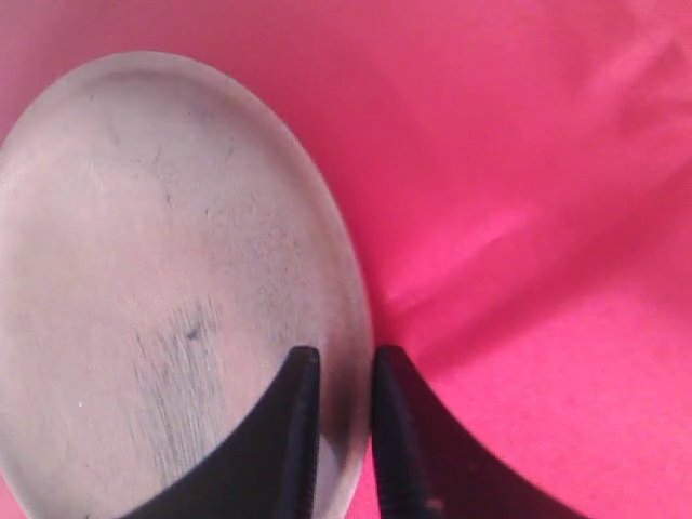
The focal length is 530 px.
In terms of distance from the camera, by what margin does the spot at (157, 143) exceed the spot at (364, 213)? about 2.2 centimeters
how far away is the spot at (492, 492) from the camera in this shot about 6.6 centimeters
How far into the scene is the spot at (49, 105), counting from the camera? about 14.9 centimeters
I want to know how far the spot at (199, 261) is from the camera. about 13.5 centimeters
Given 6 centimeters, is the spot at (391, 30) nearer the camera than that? no
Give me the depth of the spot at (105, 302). about 14.9 centimeters
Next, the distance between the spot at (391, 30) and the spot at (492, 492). about 8.7 centimeters
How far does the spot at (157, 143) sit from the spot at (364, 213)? about 6.0 centimeters
